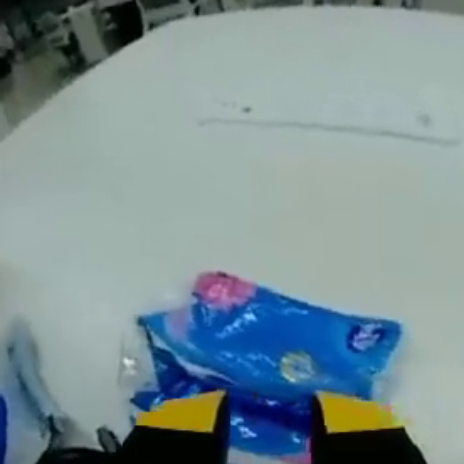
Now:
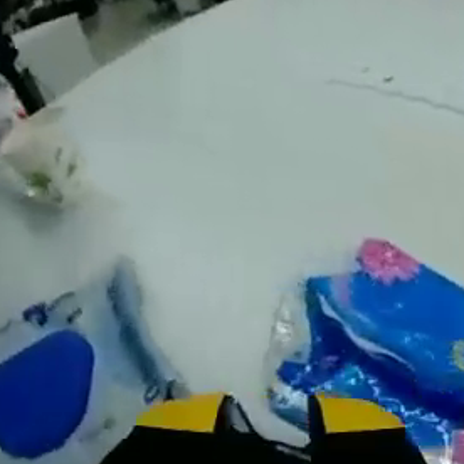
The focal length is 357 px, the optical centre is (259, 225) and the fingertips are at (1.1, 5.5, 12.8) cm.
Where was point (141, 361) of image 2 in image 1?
[33, 406]
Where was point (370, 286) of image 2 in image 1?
[206, 315]
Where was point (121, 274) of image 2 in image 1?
[18, 335]
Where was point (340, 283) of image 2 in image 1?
[177, 316]
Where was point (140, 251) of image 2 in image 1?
[36, 310]
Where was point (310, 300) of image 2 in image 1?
[147, 335]
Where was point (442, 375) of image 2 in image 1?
[268, 389]
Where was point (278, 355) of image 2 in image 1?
[130, 387]
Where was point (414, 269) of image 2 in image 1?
[249, 293]
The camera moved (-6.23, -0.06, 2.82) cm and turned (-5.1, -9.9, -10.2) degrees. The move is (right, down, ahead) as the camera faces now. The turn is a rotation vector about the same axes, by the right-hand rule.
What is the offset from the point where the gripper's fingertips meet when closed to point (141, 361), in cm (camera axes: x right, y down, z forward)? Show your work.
Same point in image 1: (33, 406)
Lens distortion: too large to triangulate
Depth by eye: about 16.8 cm
Right of the camera: about -6.1 cm
Down from the camera: about 7.1 cm
From the fingertips = (right, down, depth) - fingertips = (-6.1, 7.1, 16.8) - (1.1, 5.5, 12.8) = (-7.2, 1.6, 4.0) cm
Is that point where the fingertips would close? no
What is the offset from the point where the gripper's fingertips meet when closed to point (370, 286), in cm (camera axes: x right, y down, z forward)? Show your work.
Same point in image 1: (206, 315)
Lens distortion: small
Without the rotation = (206, 315) rotated by (5.1, 9.9, 10.2) degrees = (256, 276)
Shift in x = 256 - 370 = -114 px
Pixels from centre = 256 - 259 = -3 px
Depth = (focal length * move right - pixels from centre * move ahead) / shift = (357 * (-6.23) - (-3) * 2.82) / (-114) = (-2224.11 - (-8.46)) / (-114) = -2215.65 / (-114) = 19.4 cm
Right of the camera: about 6.3 cm
Down from the camera: about 3.5 cm
From the fingertips = (right, down, depth) - fingertips = (6.3, 3.5, 19.4) - (1.1, 5.5, 12.8) = (5.2, -2.0, 6.6) cm
Is that point where the fingertips would close? no
